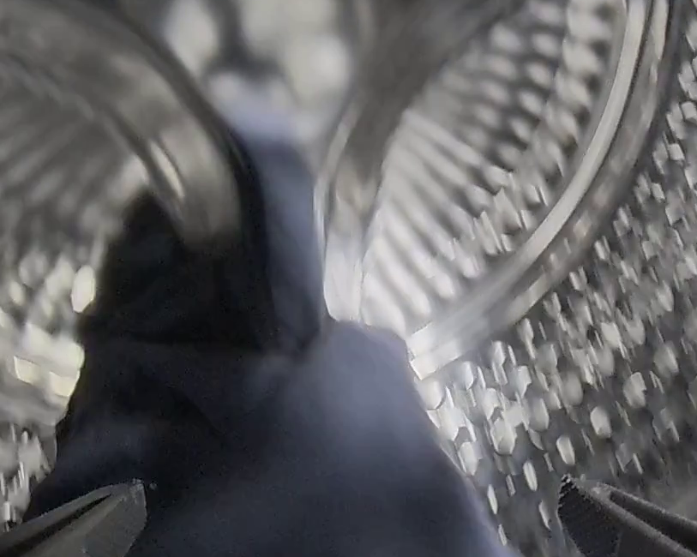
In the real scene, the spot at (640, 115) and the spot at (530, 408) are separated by 21.2 centimeters, point to point.
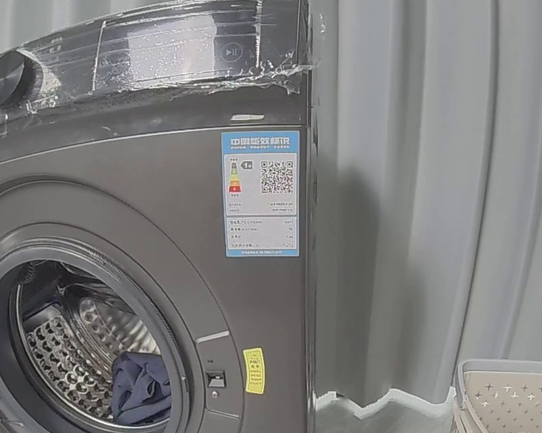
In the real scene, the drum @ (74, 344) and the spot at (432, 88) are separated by 102.6 centimeters, point to point.
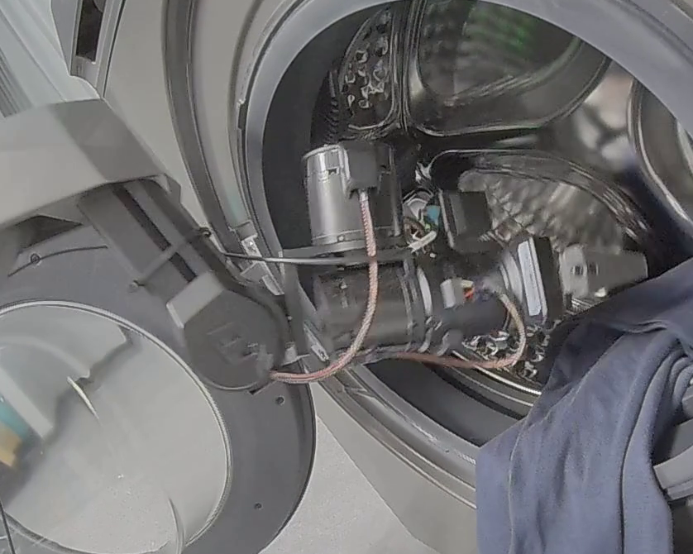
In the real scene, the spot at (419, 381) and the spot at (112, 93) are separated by 36.9 centimeters, point to point.
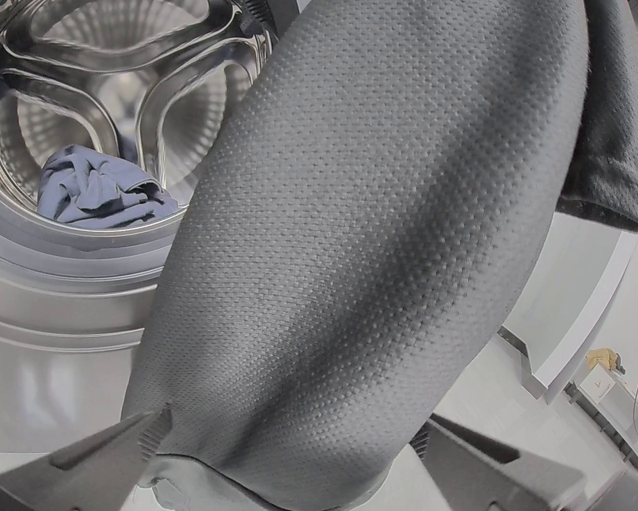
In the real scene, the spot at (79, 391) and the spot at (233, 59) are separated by 55.9 centimeters, point to point.
